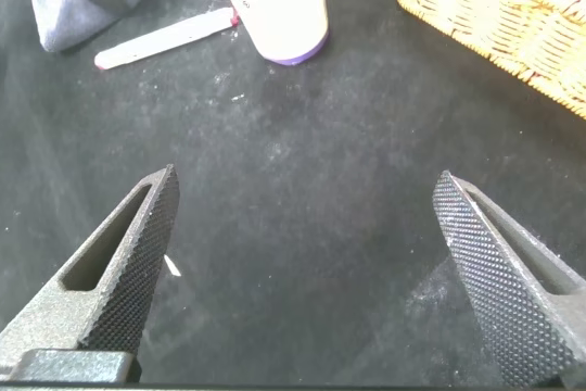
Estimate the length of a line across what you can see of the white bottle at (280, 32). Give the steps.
Actual span ≈ 6.3 cm
Edge pixels: (249, 32), (328, 32)
Span in pixels = 328 - 249 = 79 px
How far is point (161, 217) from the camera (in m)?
0.113
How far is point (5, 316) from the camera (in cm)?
31.2
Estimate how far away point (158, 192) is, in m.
0.112
